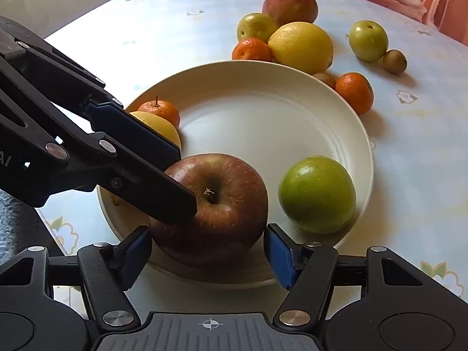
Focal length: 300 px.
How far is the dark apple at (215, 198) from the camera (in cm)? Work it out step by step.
Actual span: about 5.4 cm
Edge pixels: (195, 266), (228, 155)
Span in the image = sqrt((228 - 195)^2 + (266 - 155)^2) = 116 px
Depth = focal length * actual span / span in the image = 300 * 5.4 / 116 = 14.0 cm
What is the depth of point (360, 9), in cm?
38.2
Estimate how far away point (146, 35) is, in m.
0.376
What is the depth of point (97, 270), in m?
0.078
